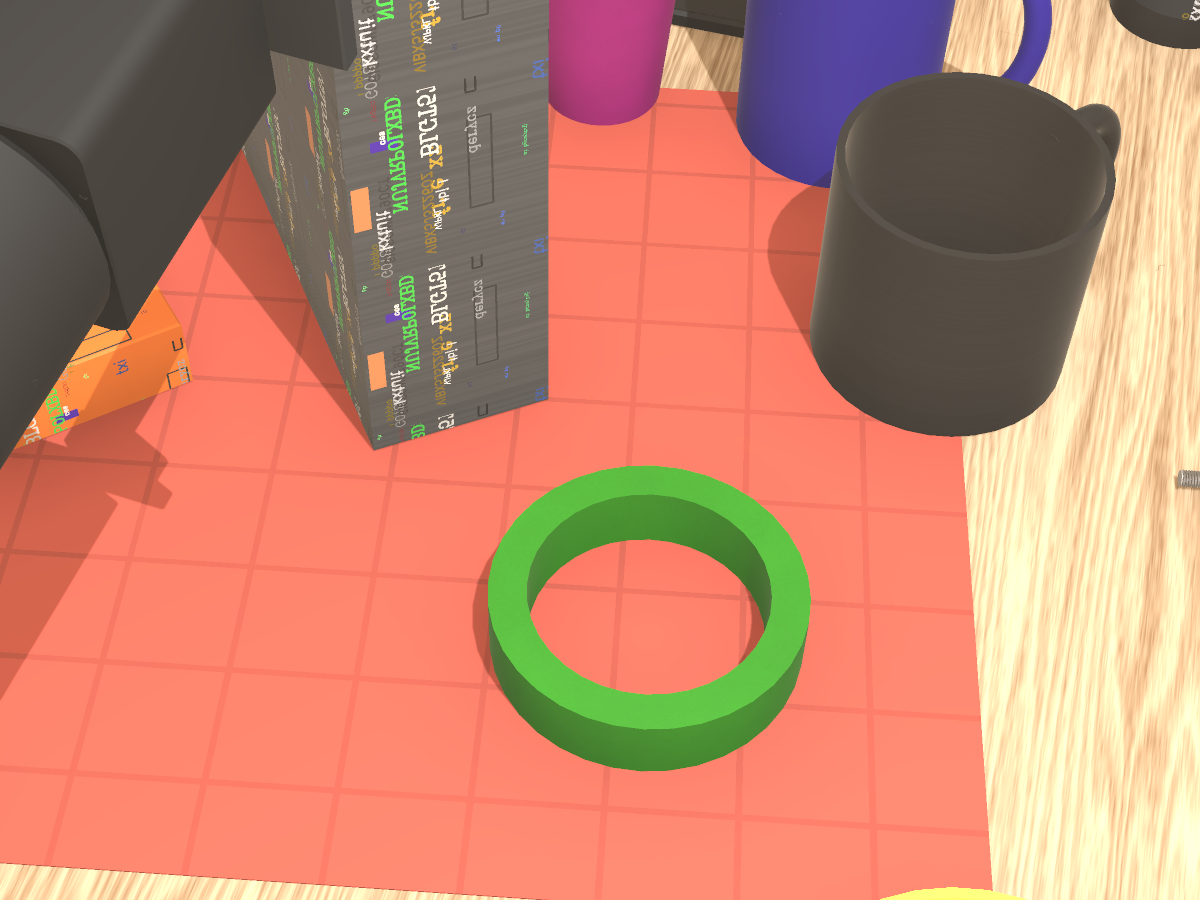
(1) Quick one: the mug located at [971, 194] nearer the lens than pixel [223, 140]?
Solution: no
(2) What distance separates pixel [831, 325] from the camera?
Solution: 686 millimetres
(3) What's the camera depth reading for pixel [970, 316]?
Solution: 642 millimetres
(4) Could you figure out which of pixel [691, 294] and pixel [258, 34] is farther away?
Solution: pixel [691, 294]
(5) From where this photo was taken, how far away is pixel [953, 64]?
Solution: 818 millimetres
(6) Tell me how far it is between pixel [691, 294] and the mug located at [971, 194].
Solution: 107 millimetres
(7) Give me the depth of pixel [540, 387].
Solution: 688 millimetres
